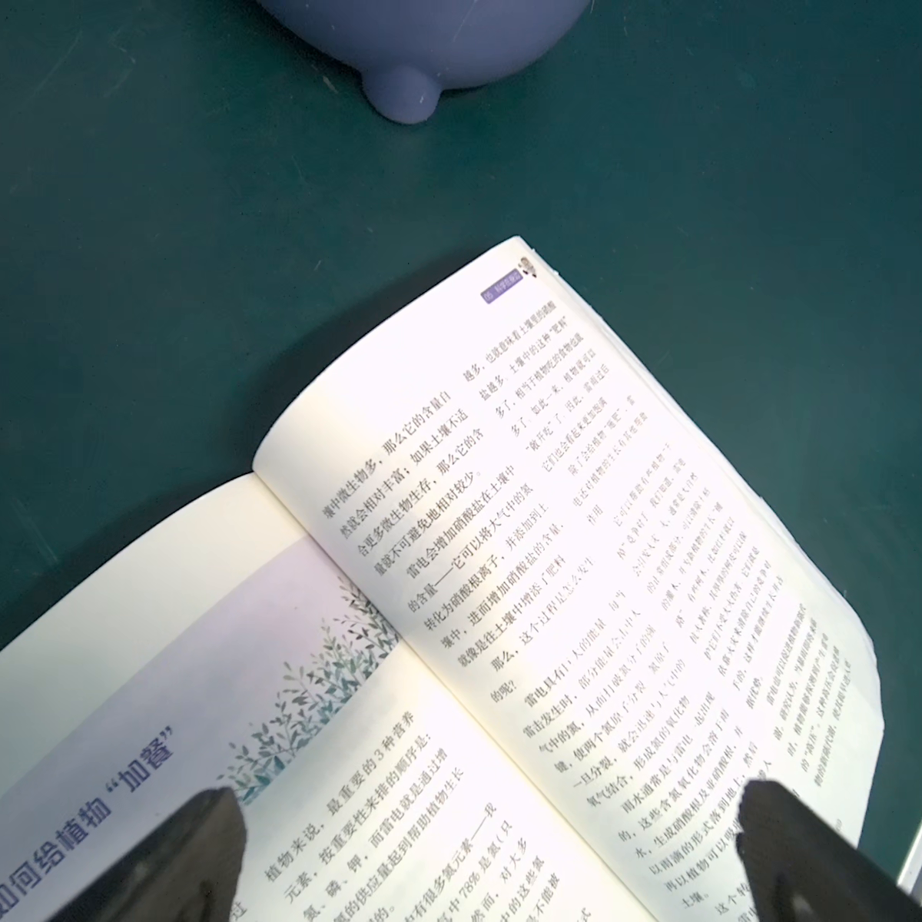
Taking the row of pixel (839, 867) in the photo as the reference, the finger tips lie above it.
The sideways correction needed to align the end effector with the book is 0.2 cm left.
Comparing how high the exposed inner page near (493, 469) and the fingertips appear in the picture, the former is higher.
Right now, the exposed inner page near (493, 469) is 9.8 cm from the gripper tips.
